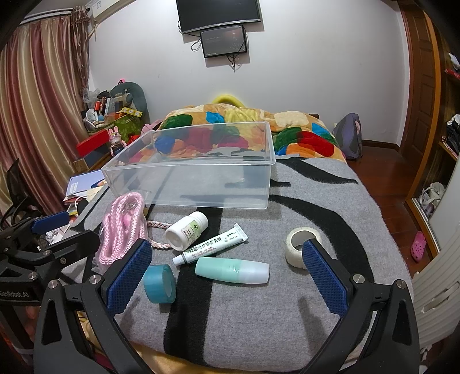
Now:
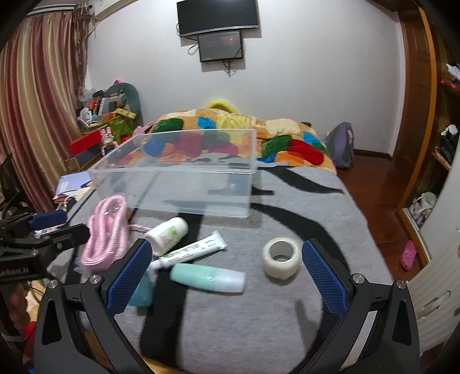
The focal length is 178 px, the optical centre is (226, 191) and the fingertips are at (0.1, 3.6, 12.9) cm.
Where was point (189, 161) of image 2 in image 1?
[200, 156]
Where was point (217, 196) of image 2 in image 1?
[234, 189]
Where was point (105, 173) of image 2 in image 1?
[118, 171]
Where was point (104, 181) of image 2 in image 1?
[117, 179]
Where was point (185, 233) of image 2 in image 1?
[206, 227]
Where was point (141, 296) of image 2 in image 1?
[165, 292]
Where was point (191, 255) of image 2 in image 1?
[213, 248]
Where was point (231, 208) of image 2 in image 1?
[249, 200]
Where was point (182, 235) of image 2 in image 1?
[203, 229]
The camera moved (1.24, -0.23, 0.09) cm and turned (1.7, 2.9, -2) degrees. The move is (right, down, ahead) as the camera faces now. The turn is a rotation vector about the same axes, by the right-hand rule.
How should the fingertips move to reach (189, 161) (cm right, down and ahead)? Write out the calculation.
In image 1: (200, 156)
Lens distortion: small
Corrected for the turn = (200, 156) rotated by (-1.7, -2.9, 2) degrees = (192, 160)
Shift in x = 192 − 189 = 3 px, too small to triangulate
Depth ≈ 36.1 cm
Right of the camera ≈ -7.7 cm
Down from the camera ≈ -6.2 cm
From the fingertips = (right, down, depth) − fingertips = (-7.7, -6.2, 36.1) − (0.1, 3.6, 12.9) = (-7.8, -9.8, 23.2) cm
Would closing now pinch that exact spot? no
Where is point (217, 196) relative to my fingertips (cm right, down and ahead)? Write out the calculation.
In image 1: (234, 189)
Lens distortion: small
Corrected for the turn = (234, 189) rotated by (-1.7, -2.9, 2) degrees = (225, 194)
Shift in x = 225 − 217 = 8 px, too small to triangulate
Depth ≈ 21.6 cm
Right of the camera = (x − centre x) × depth ÷ focal length = (217 − 226) × 21.6 ÷ 178 = -1.1 cm
Down from the camera = (y − centre y) × depth ÷ focal length = (196 − 191) × 21.6 ÷ 178 = 0.6 cm
From the fingertips = (right, down, depth) − fingertips = (-1.1, 0.6, 21.6) − (0.1, 3.6, 12.9) = (-1.2, -3.0, 8.7) cm
Would closing now pinch that exact spot? no
